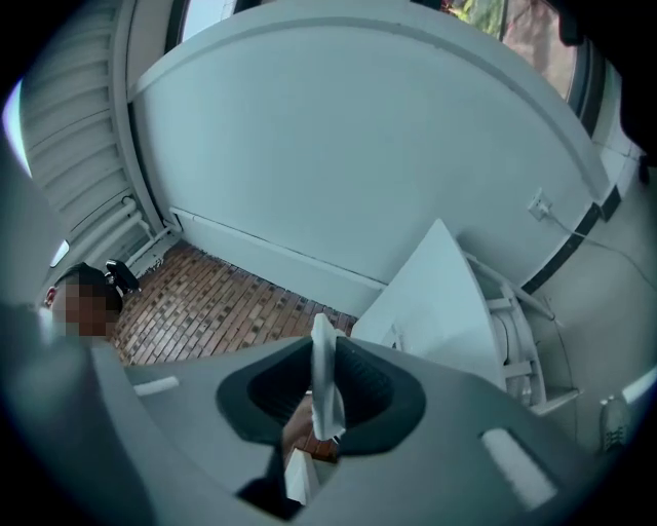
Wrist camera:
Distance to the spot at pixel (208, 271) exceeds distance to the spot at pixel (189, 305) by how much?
I'd say 20.9 centimetres.
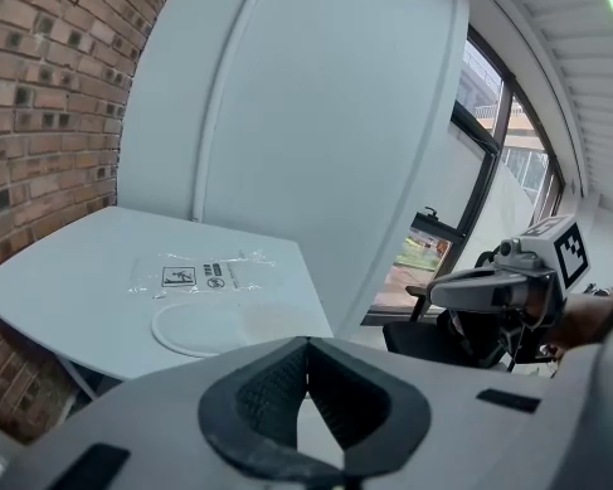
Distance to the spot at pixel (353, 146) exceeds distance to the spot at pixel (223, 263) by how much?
I'd say 26.8 centimetres.
